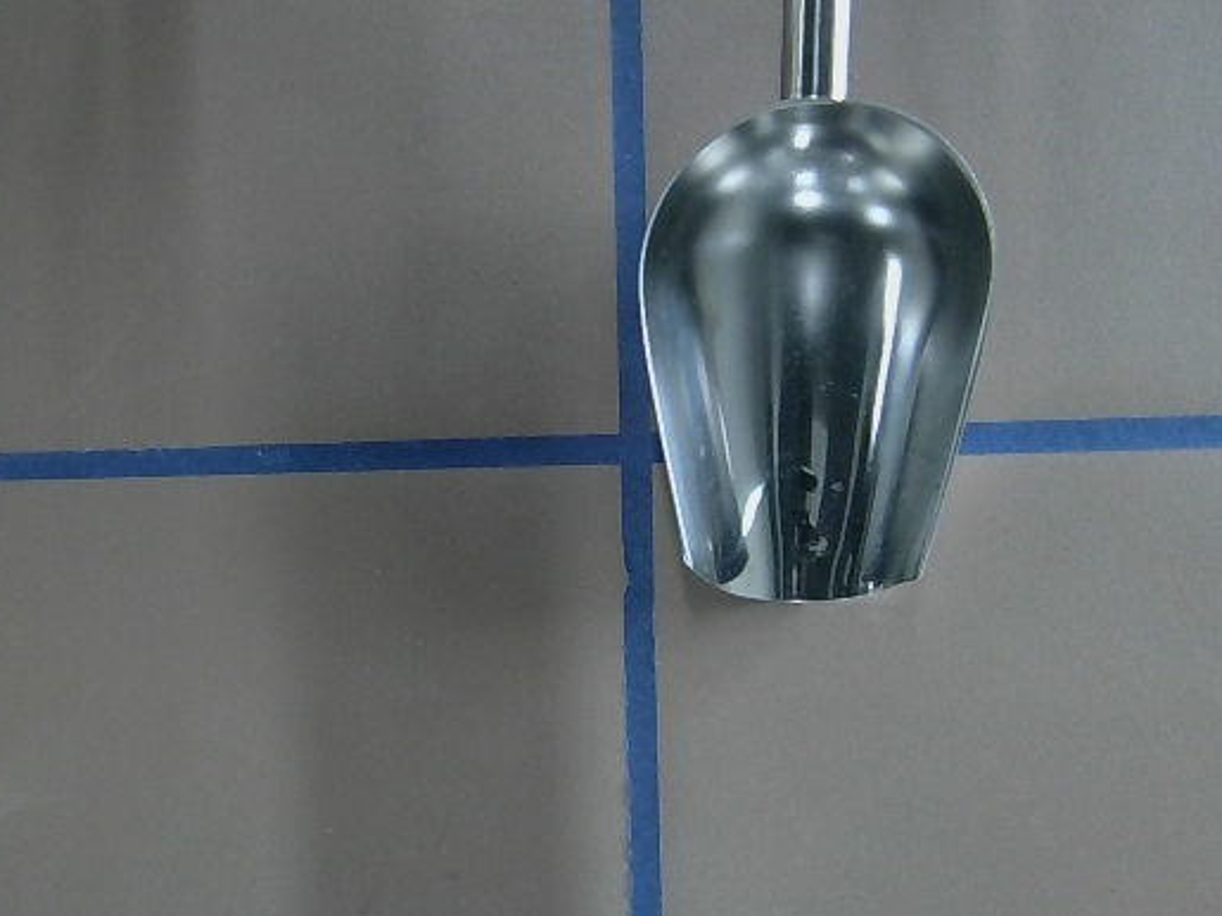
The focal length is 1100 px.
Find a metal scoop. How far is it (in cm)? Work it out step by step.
Location: (817, 350)
Endpoints: (644, 244), (990, 244)
Size in pixels = 990 − 644 = 346 px
Physical size ≈ 9.4 cm
Depth = focal length × physical size / size in pixels = 1100 × 9.4 / 346 = 29.9 cm
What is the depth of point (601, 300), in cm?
35.9
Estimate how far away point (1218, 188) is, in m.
0.332
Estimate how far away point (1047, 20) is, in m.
0.339
